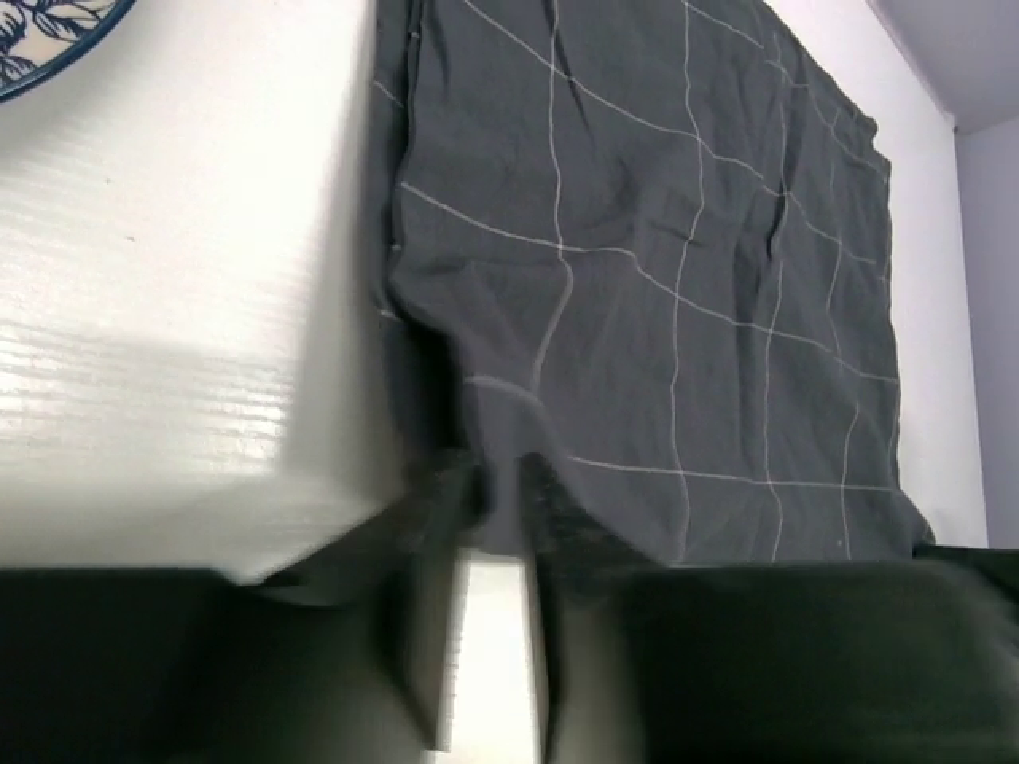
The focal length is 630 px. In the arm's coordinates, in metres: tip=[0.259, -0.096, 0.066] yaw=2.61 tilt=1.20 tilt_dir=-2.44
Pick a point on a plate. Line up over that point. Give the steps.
Plate: pixel (43, 32)
Spot straight below the gripper: (372, 471)
Gap right in the image ~ -0.094 m
Gap up in the image ~ 0.093 m
Image right, in the arm's axes = (cos(yaw), sin(yaw)) = (cos(2.61), sin(2.61)) = (-0.862, 0.507)
Image up, in the arm's axes = (-sin(yaw), cos(yaw)) = (-0.507, -0.862)
Move = gap right * image right + gap up * image up = -0.094 * (-0.862, 0.507) + 0.093 * (-0.507, -0.862) = (0.034, -0.128) m
Target = tip + move = (0.259, -0.096) + (0.034, -0.128) = (0.293, -0.224) m
Distance to move = sqrt(0.034**2 + (-0.128)**2) = 0.132 m
Lined up to begin with (within 0.02 m)? 0.132 >= 0.02, so no
